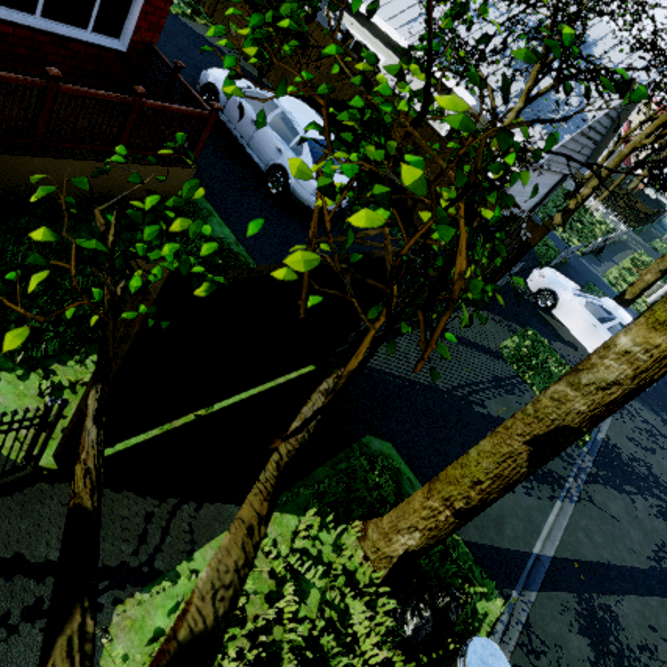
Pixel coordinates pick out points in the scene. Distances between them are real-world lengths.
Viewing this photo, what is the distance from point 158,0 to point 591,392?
315 inches

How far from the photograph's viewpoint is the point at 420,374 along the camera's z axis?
930 cm

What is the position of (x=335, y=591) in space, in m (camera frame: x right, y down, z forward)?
(0.01, 2.73, 5.56)

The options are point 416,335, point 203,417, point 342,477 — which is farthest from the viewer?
point 416,335

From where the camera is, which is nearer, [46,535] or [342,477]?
[46,535]

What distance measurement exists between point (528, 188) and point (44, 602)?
1623 centimetres

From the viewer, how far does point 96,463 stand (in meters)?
0.95

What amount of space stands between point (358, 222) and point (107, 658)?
4497 millimetres

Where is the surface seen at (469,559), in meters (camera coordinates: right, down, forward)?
(1.83, 3.04, 7.09)

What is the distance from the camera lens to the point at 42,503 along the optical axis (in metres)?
4.40

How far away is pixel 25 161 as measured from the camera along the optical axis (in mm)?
5841

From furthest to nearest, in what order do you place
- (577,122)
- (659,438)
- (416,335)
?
(659,438) > (577,122) > (416,335)

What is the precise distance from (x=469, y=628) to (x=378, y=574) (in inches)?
59.7

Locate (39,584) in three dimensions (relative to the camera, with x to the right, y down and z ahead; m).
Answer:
(-2.33, 1.98, 4.04)

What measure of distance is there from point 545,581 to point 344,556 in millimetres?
3706

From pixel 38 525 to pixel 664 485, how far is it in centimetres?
1326

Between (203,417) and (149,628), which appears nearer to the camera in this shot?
(149,628)

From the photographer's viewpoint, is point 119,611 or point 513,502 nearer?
point 119,611

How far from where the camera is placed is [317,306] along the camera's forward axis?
5.64m

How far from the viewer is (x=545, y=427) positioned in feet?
15.0

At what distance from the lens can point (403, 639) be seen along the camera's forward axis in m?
5.51

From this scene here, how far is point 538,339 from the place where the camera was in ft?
45.1

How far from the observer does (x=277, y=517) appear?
5.69 m
